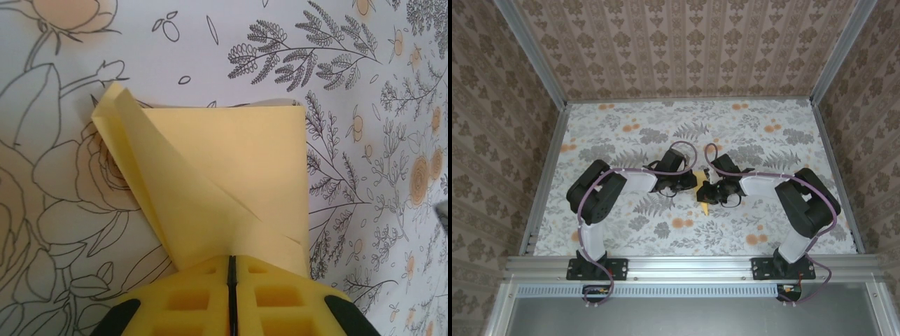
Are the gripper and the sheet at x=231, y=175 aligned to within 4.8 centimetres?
yes
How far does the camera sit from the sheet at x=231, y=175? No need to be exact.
9 centimetres from the camera.
